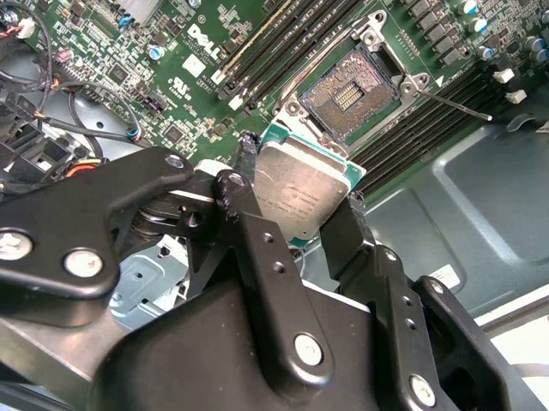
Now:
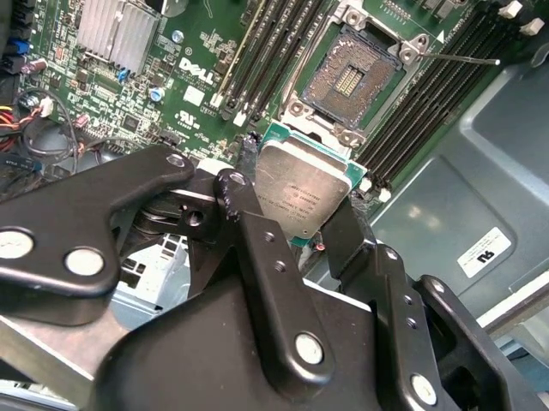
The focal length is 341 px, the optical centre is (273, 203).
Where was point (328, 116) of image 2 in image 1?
[320, 124]
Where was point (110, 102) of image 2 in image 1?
[101, 45]
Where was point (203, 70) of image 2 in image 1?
[211, 43]
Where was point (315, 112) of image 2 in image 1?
[309, 117]
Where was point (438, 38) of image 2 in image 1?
[437, 81]
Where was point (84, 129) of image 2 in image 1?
[64, 66]
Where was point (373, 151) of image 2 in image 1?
hidden
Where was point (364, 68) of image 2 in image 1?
[365, 89]
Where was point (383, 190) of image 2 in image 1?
hidden
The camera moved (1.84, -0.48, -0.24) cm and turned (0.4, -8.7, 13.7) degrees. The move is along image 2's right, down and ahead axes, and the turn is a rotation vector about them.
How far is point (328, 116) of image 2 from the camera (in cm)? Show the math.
Match in image 1: (320, 124)
Lens distortion: small
Without the rotation = (320, 124) rotated by (-0.4, 8.7, -13.7) degrees = (353, 109)
Disparity in x = 353 - 328 = 25 px
Pixels from centre = 353 - 273 = 80 px
Depth = (focal length * move right - pixels from centre * move ahead) / disparity = (341 * 1.84 - 80 * (-0.24)) / 25 = (627.44 - (-19.2)) / 25 = 646.64 / 25 = 25.9 cm
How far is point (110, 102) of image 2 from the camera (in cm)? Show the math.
Match in image 1: (101, 45)
Lens distortion: small
Without the rotation = (101, 45) rotated by (-0.4, 8.7, -13.7) degrees = (133, 95)
Disparity in x = 133 - 110 = 23 px
Pixels from centre = 133 - 273 = -140 px
Depth = (focal length * move right - pixels from centre * move ahead) / disparity = (341 * 1.84 - (-140) * (-0.24)) / 23 = (627.44 - 33.6) / 23 = 593.84 / 23 = 25.8 cm
